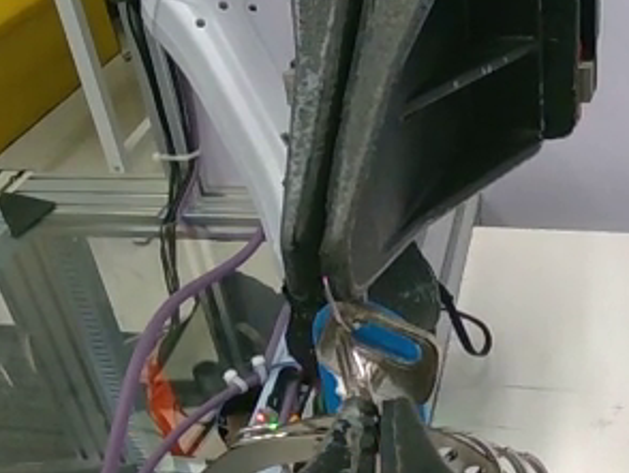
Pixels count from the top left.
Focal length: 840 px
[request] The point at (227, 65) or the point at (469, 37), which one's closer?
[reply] point at (469, 37)
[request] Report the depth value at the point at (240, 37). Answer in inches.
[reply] 20.0
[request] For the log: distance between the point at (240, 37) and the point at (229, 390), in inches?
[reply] 9.6
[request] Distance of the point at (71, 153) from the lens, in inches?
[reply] 112.5
